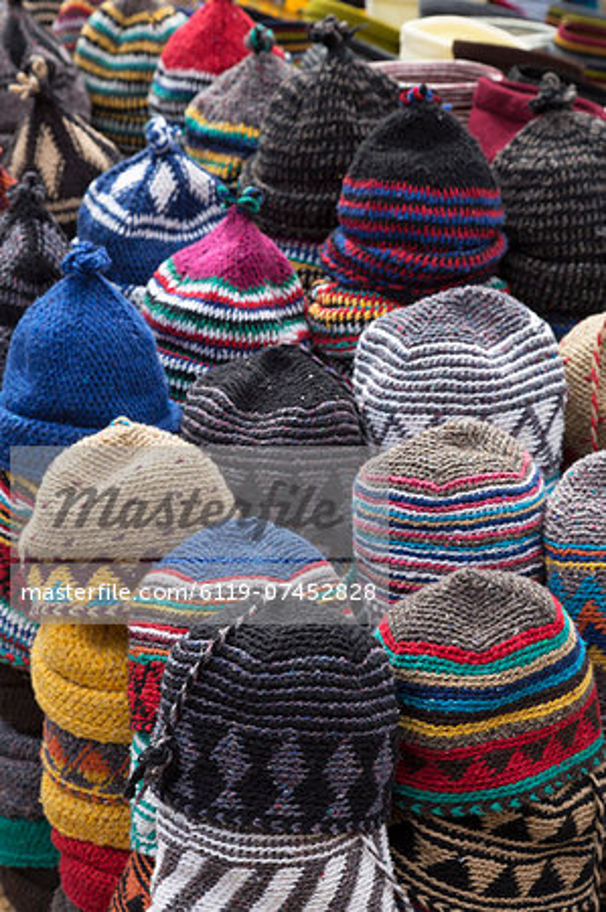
To pick up the blue knitted hat at pixel x=148, y=207, how wide is it across, in meters?
0.19 m
Estimate the physical length of the black knitted hat at pixel x=315, y=136 from the picture. Measure in meters.
0.28 m
